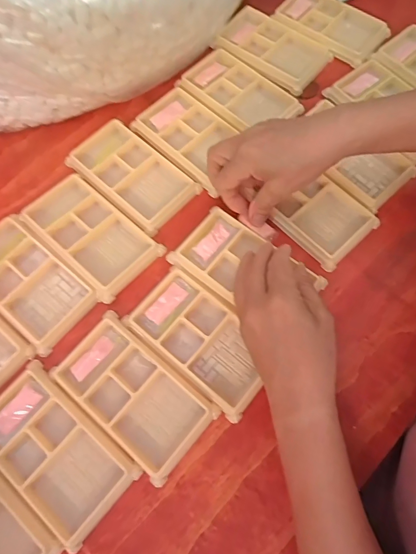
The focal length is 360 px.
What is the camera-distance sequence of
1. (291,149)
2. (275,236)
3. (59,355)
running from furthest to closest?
1. (275,236)
2. (59,355)
3. (291,149)

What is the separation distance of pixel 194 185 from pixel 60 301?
18.2cm

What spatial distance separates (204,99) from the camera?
1.382 ft

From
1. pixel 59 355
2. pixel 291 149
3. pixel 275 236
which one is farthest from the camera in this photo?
pixel 275 236

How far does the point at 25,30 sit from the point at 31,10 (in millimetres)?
20

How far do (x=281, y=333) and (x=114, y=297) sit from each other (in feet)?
0.56

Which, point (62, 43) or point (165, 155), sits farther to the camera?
point (165, 155)

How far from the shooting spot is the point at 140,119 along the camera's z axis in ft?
1.36

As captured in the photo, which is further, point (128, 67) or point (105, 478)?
point (128, 67)

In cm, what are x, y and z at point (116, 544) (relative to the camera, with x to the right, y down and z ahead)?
(-7.2, 21.2, 28.0)

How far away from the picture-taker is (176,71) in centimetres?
43.6

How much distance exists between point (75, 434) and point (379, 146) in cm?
35.3

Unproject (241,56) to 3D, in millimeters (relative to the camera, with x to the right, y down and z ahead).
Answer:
(41, -272, 448)

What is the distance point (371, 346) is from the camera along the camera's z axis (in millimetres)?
328

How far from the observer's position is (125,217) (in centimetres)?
37.7

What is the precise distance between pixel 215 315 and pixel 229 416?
0.314 ft

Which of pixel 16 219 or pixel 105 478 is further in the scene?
pixel 16 219

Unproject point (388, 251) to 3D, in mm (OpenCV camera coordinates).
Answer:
(183, -26, 361)

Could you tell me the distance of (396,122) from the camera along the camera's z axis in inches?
11.05

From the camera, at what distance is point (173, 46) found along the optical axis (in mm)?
392

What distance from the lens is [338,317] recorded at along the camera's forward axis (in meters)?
0.34

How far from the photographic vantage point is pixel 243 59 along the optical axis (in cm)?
44.6

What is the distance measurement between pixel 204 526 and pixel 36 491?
139mm
